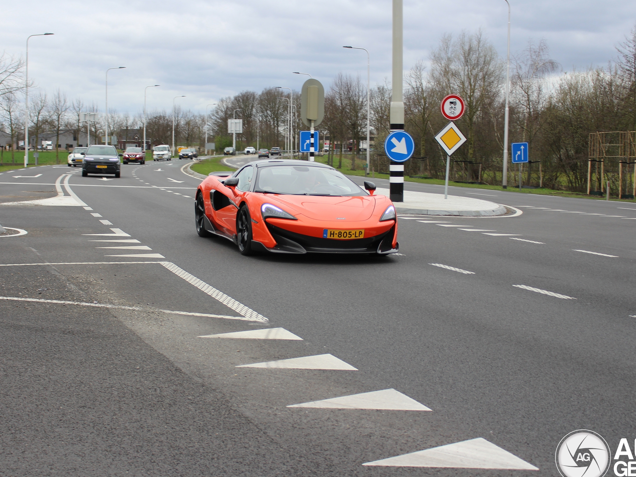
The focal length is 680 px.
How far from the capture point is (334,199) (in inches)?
374

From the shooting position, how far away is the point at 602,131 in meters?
32.8

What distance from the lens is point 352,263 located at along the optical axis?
9.09m

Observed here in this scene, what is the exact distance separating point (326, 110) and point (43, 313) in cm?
6295

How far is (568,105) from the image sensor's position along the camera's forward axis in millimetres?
35062

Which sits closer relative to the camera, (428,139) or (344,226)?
(344,226)

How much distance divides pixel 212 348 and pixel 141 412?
1.30 m

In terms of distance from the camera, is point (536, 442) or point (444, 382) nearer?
point (536, 442)

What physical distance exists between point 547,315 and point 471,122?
4307 cm

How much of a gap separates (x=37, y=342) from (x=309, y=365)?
81.1 inches

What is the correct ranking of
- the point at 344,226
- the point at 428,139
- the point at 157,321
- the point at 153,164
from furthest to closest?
1. the point at 153,164
2. the point at 428,139
3. the point at 344,226
4. the point at 157,321

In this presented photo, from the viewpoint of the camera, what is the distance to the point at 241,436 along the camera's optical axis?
3312 mm

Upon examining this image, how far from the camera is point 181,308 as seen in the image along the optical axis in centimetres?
622

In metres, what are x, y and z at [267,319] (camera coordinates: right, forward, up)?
(-0.43, 5.80, -0.70)

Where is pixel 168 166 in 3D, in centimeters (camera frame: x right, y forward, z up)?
(-1364, 6133, 652)

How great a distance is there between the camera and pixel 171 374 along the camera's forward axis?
4290mm

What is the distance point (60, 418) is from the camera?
3.52m

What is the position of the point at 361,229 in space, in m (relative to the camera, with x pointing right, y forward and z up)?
(0.57, 8.82, 0.12)

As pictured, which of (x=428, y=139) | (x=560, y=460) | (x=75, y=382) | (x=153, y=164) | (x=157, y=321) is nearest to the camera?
(x=560, y=460)

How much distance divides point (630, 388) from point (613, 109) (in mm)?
31821

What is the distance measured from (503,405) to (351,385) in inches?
35.3

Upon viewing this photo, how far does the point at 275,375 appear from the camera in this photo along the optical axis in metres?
4.31
